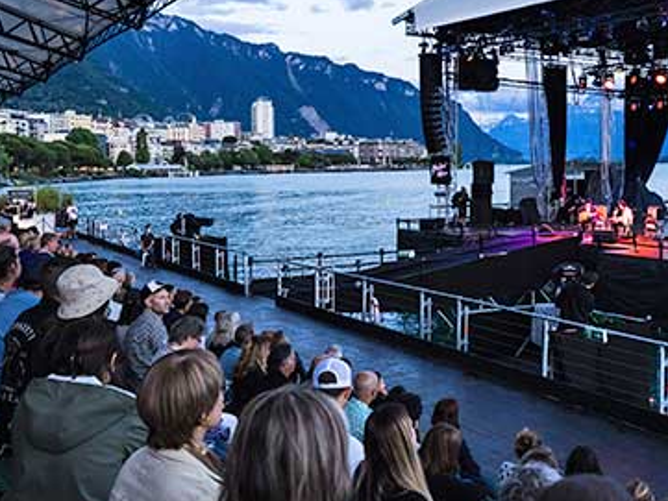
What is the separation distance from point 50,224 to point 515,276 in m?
11.3

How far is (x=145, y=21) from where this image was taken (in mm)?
14952

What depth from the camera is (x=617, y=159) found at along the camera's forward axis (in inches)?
1245

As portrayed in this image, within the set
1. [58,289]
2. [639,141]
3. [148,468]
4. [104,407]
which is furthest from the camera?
[639,141]

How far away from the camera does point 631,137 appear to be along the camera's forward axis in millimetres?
29711

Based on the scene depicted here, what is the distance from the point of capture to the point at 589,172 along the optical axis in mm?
30283

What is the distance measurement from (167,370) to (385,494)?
2.62 ft

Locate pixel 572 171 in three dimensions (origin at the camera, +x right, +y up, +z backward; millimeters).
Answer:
(8341, 2769, -30534)

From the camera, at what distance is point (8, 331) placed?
16.6 ft

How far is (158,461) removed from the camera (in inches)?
104

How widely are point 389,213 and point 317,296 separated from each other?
63.1 m

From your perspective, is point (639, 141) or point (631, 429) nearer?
point (631, 429)

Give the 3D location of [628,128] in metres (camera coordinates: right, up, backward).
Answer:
(10.10, 4.18, -29.87)

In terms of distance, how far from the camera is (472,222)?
995 inches

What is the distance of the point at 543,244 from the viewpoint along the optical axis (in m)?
20.1

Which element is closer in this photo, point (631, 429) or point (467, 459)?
point (467, 459)

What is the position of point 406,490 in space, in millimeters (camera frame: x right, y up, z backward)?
(236, -771, -2842)

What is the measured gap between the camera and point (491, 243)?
21.6 meters

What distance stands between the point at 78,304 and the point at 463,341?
6834mm

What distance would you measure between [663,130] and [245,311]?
790 inches

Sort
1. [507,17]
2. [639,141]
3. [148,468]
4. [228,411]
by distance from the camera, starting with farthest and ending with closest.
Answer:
[639,141], [507,17], [228,411], [148,468]

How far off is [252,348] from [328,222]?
6047 centimetres

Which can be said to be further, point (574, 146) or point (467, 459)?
point (574, 146)
